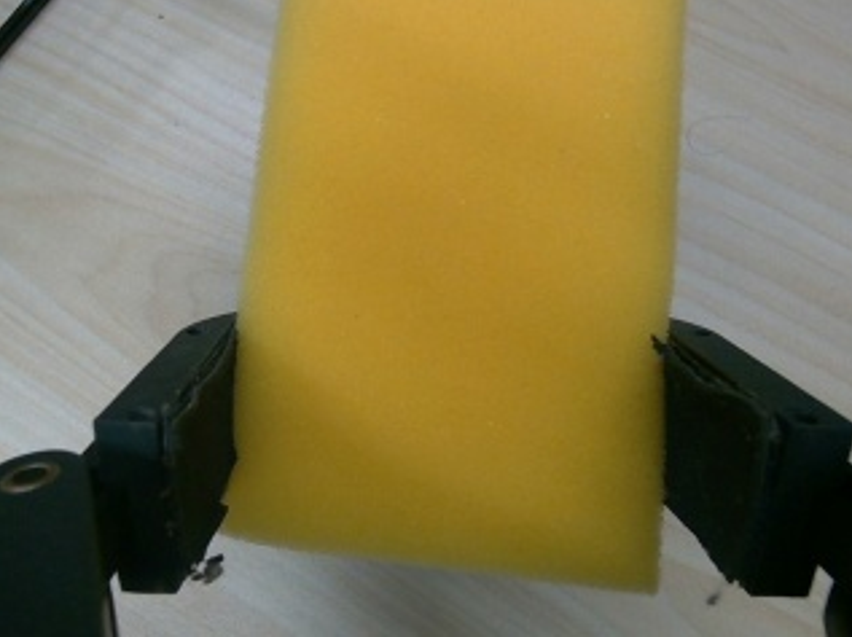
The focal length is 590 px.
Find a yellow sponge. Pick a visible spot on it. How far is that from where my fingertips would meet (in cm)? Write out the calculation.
Where the fingertips would meet: at (435, 348), depth ≈ 11.2 cm
Yellow sponge: at (458, 280), depth ≈ 9.0 cm
Ahead = object depth - fingertip depth = 9.0 - 11.2 = -2.2 cm
Right of the fingertips ≈ 0.2 cm
Down from the fingertips ≈ -1.2 cm
Distance = √(ahead² + right² + down²) = √((-2.2)² + 0.2² + (-1.2)²) = 2.5 cm
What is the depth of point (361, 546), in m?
0.089
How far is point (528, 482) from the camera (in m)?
0.088
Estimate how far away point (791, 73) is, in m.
0.195
